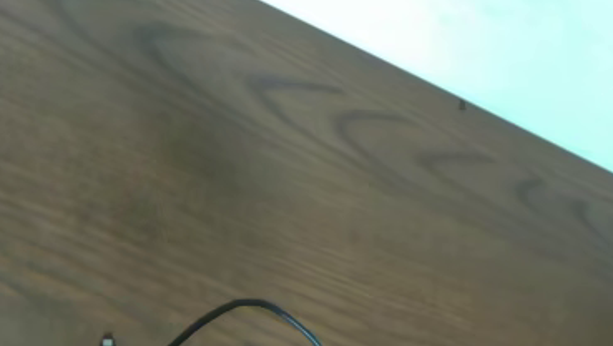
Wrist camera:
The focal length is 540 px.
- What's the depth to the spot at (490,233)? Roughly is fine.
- The spot at (490,233) has a depth from the camera of 23 in.
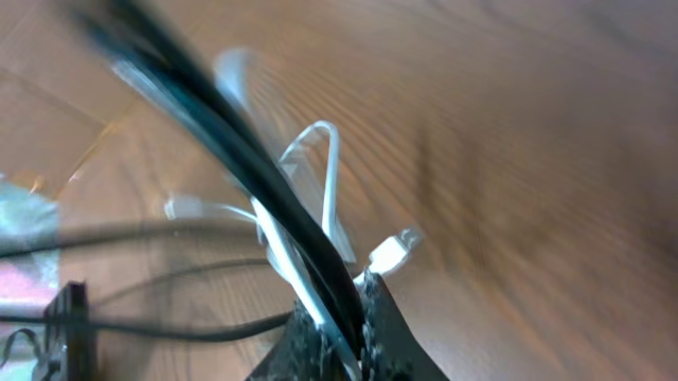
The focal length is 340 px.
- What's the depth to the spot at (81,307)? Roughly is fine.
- The spot at (81,307) has a depth from the camera of 20 in.
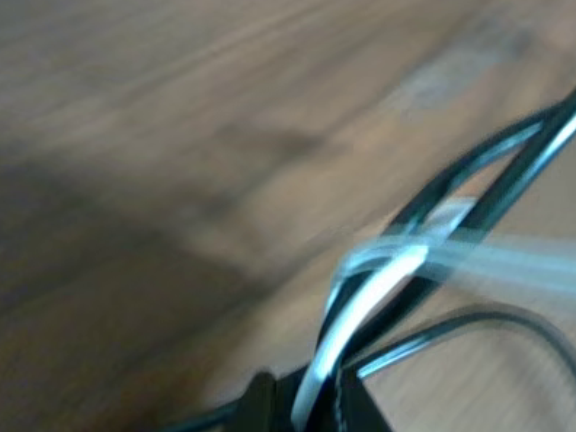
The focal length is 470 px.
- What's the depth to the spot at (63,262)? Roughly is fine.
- The spot at (63,262) has a depth from the camera of 4 in.
